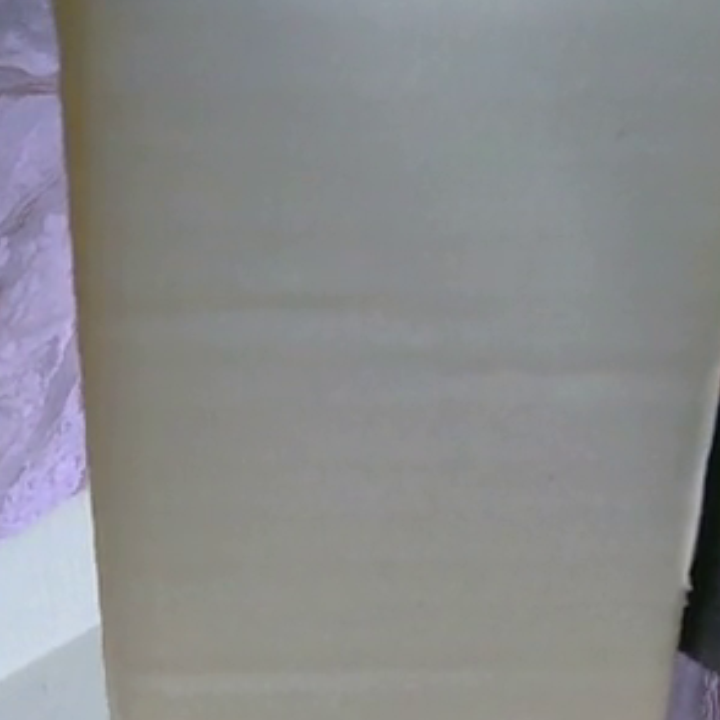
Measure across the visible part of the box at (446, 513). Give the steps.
Actual size ≈ 3.8 cm
Edge pixels: (92, 477), (692, 539)
Size in pixels = √((692 - 92)² + (539 - 477)²) = 603 px
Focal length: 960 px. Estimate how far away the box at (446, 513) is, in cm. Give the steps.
Depth = focal length × actual size / size in pixels = 960 × 3.8 / 603 = 6.0 cm
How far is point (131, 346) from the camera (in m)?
0.055
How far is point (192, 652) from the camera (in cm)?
6.3
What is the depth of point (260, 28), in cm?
4.9
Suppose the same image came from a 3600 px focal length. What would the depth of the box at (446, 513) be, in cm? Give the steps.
Depth = focal length × actual size / size in pixels = 3600 × 3.8 / 603 = 22.7 cm
